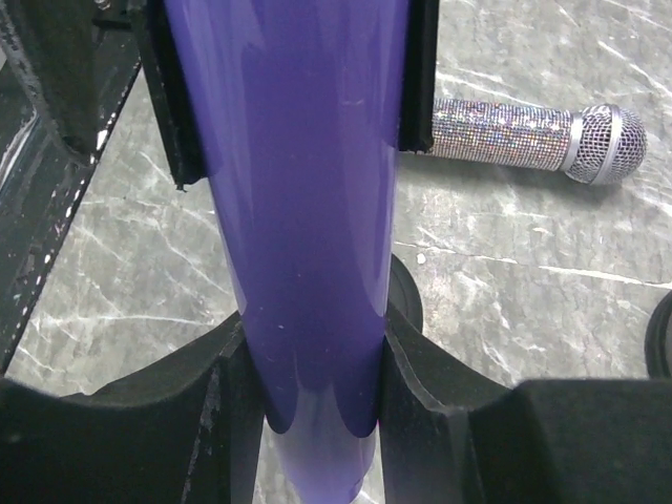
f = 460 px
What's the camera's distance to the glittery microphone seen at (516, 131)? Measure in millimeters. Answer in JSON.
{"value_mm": 284}
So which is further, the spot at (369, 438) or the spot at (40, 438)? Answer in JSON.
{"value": "spot at (369, 438)"}
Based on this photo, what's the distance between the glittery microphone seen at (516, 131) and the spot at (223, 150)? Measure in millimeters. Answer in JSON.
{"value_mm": 257}
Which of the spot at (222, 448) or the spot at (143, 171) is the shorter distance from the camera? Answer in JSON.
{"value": "spot at (222, 448)"}
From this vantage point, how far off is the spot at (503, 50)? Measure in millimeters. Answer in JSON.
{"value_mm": 355}
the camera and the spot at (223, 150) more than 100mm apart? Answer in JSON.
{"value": false}
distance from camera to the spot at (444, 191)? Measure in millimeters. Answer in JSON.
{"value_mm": 318}
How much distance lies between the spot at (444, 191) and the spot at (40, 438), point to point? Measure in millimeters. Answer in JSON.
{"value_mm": 301}
